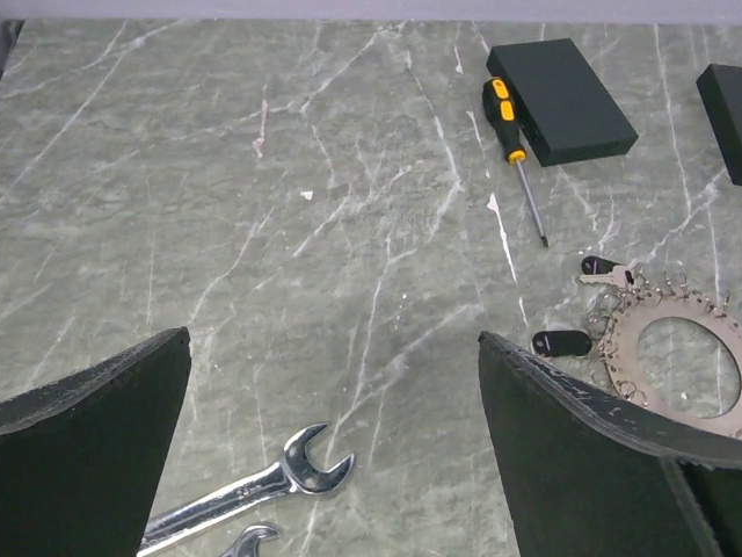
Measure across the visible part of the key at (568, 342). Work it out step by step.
True size ~ 4.9 cm
Opposite edges: (532, 344), (591, 342)
Size in the image = sqrt((591 - 532)**2 + (344 - 342)**2) = 59 px
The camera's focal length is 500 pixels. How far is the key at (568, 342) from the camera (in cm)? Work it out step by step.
Distance from the camera = focal length * true size / size in the image = 500 * 4.9 / 59 = 41.5 cm
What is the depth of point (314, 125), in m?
0.519
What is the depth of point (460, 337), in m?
0.412
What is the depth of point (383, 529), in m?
0.340
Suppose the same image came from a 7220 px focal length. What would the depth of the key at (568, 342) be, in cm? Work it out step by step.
Distance from the camera = focal length * true size / size in the image = 7220 * 4.9 / 59 = 599.6 cm
